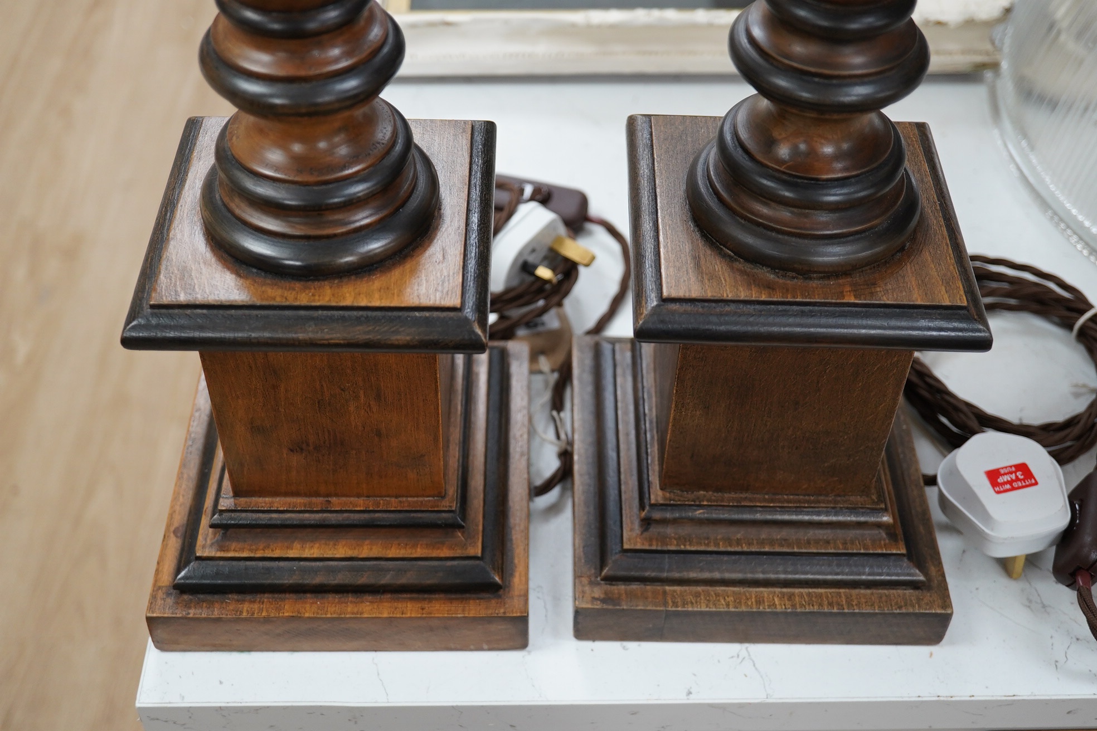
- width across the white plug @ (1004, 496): 5.2cm
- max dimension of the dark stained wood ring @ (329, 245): 7.2cm
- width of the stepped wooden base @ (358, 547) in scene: 14.2cm
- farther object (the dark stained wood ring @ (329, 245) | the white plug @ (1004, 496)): the white plug
